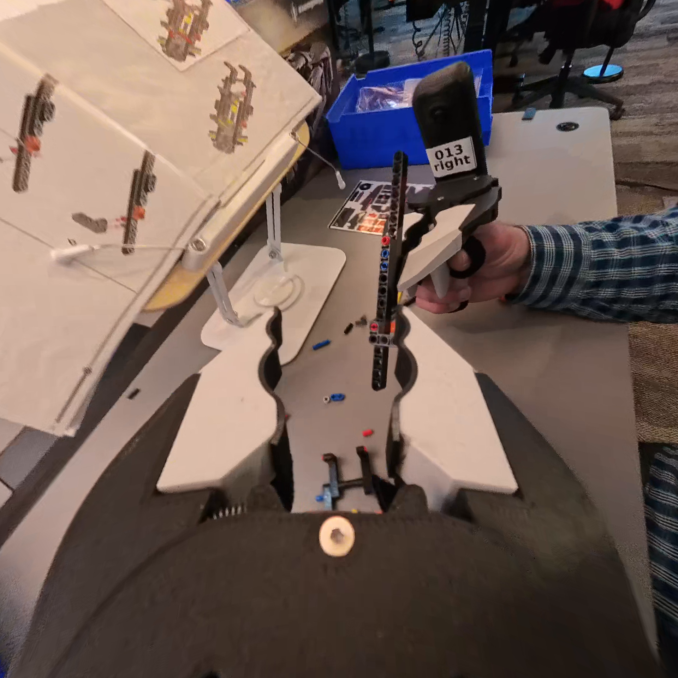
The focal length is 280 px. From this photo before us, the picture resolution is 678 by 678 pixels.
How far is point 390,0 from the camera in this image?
383.3 centimetres

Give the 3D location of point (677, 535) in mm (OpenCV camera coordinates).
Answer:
(278, 161, 233)

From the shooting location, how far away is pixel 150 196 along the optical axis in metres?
0.225

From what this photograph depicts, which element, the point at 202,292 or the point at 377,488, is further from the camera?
the point at 202,292

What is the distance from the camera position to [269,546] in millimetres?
48

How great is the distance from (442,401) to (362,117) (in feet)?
1.967

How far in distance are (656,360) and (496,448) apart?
1.321 metres

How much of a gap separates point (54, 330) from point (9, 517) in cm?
30.8

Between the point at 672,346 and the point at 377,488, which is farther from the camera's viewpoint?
the point at 672,346

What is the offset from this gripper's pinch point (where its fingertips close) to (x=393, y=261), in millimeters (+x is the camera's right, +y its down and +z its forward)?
(36, -36, 37)

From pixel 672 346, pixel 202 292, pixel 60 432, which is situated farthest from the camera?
pixel 672 346

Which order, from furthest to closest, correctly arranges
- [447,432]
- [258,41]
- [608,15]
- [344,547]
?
[608,15] → [258,41] → [447,432] → [344,547]

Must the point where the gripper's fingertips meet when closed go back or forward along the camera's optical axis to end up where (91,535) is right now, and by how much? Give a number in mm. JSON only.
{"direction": "back", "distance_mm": 99}

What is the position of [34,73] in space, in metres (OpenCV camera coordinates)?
(-0.214, -0.186, 0.199)

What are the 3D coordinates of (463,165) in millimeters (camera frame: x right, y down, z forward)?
(113, -157, 258)

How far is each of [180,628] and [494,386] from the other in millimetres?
87

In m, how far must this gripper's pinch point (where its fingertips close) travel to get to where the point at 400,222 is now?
0.084

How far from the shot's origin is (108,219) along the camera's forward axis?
0.703ft

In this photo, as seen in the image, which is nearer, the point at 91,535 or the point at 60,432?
the point at 91,535

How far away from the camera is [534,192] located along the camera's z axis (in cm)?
45.2

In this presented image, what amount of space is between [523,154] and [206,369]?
26.02 inches

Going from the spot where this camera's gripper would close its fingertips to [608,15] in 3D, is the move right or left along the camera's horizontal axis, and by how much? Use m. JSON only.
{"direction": "right", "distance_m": 1.247}

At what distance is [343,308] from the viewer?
40.5 cm

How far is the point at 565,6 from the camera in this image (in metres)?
1.365

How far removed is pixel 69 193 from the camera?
205 millimetres

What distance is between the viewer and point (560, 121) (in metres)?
0.545

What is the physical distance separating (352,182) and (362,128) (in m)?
0.091
